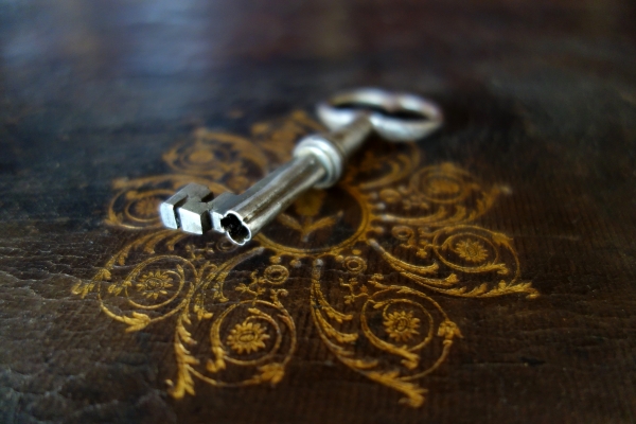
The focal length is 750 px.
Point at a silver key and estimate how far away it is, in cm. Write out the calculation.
Pixel: (304, 164)
Edge pixels: (166, 226), (423, 99)
Size in the image = sqrt((423 - 166)^2 + (226 - 99)^2) = 287 px
True size: about 5.3 cm
Distance from the camera = focal length * true size / size in the image = 750 * 5.3 / 287 = 13.9 cm
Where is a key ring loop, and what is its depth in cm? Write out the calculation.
Pixel: (383, 112)
Edge pixels: (317, 105), (442, 120)
Size in the image = sqrt((442 - 317)^2 + (120 - 105)^2) = 126 px
True size: about 2.9 cm
Distance from the camera = focal length * true size / size in the image = 750 * 2.9 / 126 = 17.3 cm
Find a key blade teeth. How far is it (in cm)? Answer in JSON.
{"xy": [188, 209], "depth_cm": 12.0}
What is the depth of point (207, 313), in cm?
11.6
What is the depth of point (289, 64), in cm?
20.1
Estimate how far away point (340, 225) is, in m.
0.135
